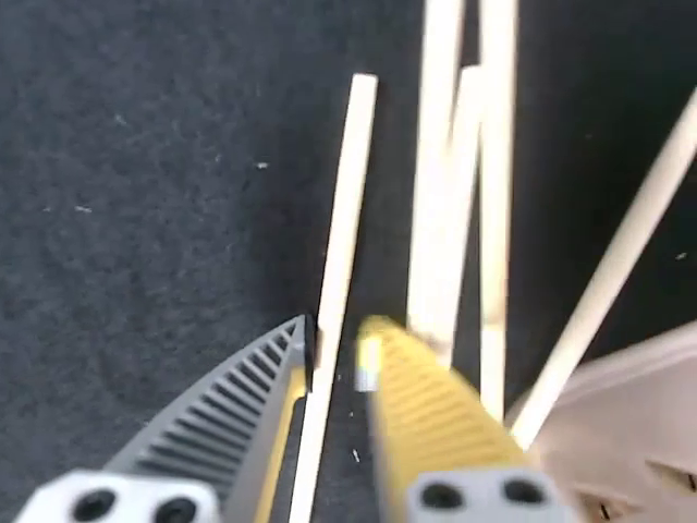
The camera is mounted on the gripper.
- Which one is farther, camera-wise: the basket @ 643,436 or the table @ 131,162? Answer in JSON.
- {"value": "basket"}
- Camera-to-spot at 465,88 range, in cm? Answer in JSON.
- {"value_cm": 11.6}
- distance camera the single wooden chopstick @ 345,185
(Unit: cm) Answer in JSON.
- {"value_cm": 12.4}
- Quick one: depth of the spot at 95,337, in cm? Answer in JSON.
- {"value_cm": 14.1}
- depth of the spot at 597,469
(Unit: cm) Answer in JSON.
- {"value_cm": 14.9}
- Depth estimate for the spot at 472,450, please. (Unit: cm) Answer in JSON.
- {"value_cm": 8.7}
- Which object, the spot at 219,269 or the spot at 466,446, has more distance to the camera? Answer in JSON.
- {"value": "spot at 219,269"}
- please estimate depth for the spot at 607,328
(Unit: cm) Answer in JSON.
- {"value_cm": 13.7}
